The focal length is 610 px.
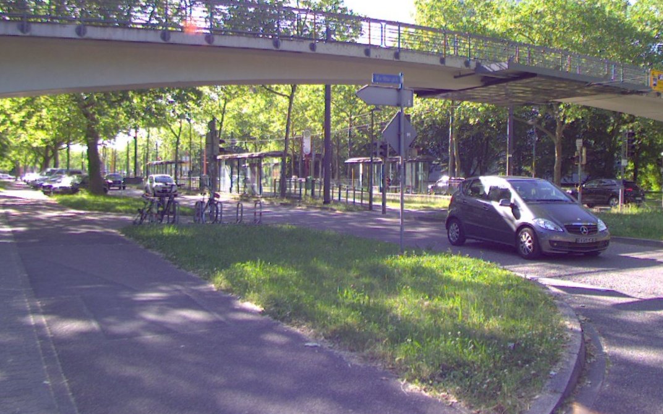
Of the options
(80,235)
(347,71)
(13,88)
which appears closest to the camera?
(80,235)

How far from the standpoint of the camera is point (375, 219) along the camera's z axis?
21.8 meters

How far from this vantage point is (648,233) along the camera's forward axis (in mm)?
14462

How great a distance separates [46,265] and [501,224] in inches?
335

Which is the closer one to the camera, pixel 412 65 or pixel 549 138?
pixel 412 65

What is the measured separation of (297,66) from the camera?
19681mm

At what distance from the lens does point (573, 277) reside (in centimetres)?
950

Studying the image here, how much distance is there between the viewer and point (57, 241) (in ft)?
40.1

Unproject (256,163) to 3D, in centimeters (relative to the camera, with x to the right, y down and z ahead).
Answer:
(-470, -264, 3831)

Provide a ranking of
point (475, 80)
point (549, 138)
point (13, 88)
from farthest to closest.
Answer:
point (549, 138) > point (475, 80) > point (13, 88)

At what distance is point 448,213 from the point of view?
1444 centimetres

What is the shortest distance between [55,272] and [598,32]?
40452mm

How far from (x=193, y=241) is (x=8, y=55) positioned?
7791 millimetres

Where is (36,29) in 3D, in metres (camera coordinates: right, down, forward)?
(-6.96, -4.05, 14.39)

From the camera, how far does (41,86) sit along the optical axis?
15.6 m

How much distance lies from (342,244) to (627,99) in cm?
2395

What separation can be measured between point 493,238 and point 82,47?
37.6ft

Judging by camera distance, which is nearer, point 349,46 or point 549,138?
point 349,46

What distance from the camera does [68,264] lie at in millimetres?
9505

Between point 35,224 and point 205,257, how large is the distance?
313 inches

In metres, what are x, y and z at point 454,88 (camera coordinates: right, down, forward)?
(5.27, -4.89, 26.04)

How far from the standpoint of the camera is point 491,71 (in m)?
22.5

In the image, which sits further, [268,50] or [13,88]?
[268,50]
